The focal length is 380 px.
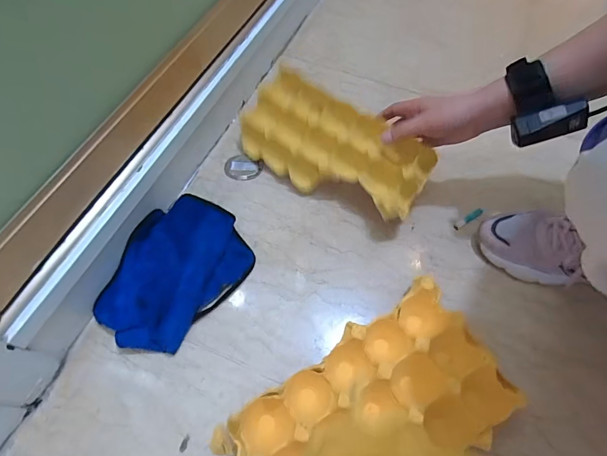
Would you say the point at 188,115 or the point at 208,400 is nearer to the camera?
the point at 208,400

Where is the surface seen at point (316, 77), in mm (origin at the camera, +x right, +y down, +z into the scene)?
(24, -276, 691)

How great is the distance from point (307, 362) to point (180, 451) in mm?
164

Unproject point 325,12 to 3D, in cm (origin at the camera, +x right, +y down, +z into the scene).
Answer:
(4.6, -44.3, 77.5)

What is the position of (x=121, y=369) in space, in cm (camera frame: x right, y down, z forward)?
(-21.1, 16.4, 43.5)

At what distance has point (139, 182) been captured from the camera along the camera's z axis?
0.457m

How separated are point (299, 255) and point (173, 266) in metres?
0.164

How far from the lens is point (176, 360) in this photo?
443mm

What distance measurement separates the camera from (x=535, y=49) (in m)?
0.908

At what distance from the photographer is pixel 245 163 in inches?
23.01

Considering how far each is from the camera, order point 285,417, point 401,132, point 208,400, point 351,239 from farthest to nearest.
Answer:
point 351,239
point 401,132
point 208,400
point 285,417

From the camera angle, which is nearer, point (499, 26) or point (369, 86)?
point (369, 86)

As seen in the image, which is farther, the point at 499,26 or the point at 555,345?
the point at 499,26

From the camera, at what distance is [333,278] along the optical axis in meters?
0.500

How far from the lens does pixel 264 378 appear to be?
1.441 feet

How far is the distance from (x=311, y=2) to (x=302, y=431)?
2.658 ft

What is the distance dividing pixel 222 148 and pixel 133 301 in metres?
0.272

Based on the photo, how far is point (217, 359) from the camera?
0.446m

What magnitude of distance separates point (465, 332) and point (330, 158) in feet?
0.907

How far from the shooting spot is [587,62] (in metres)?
0.389

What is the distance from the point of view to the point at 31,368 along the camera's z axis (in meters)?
0.389

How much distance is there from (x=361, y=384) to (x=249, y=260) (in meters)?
0.212

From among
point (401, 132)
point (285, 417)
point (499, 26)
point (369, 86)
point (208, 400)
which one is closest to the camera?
point (285, 417)
